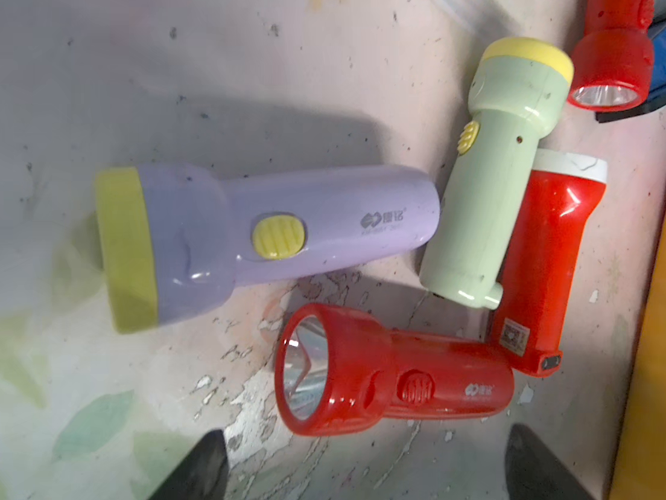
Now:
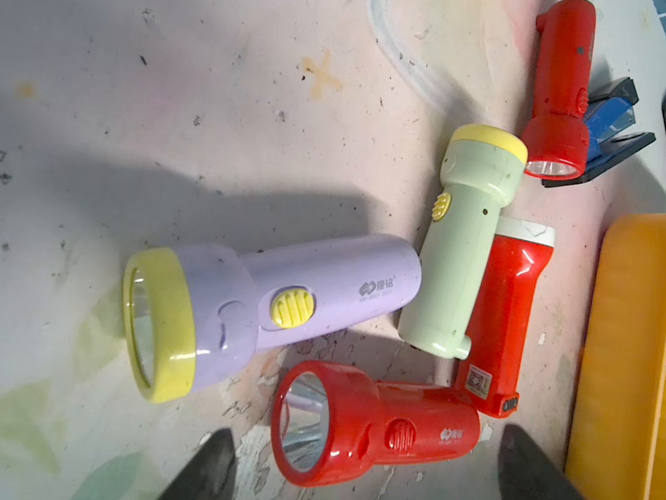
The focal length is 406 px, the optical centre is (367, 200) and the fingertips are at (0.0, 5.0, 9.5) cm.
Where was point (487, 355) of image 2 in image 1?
[524, 306]
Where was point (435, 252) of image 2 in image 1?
[460, 188]
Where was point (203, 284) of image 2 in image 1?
[166, 204]
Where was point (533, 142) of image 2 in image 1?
[584, 63]
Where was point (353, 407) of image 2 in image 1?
[357, 353]
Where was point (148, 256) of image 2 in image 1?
[107, 174]
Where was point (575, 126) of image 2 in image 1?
[636, 41]
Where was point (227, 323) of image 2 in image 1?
[194, 248]
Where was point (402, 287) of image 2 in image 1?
[415, 222]
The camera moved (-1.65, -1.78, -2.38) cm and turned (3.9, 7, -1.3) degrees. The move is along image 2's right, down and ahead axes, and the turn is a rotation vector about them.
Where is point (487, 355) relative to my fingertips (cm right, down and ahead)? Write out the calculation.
Match in image 1: (524, 306)
Lens distortion: small, but non-square pixels can throw off triangulation
Estimated depth ≈ 25.5 cm
Right of the camera ≈ 7.6 cm
Down from the camera ≈ 9.0 cm
From the fingertips = (right, down, depth) - fingertips = (7.6, 9.0, 25.5) - (0.0, 5.0, 9.5) = (7.6, 4.0, 16.0) cm
If I closed now, would that point be between the fingertips? no
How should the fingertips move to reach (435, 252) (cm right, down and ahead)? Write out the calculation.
Match in image 1: (460, 188)
Lens distortion: small, but non-square pixels can throw off triangulation
Estimated depth ≈ 22.4 cm
Right of the camera ≈ 3.8 cm
Down from the camera ≈ 2.7 cm
From the fingertips = (right, down, depth) - fingertips = (3.8, 2.7, 22.4) - (0.0, 5.0, 9.5) = (3.8, -2.3, 12.9) cm
If I closed now, would that point be between the fingertips? no
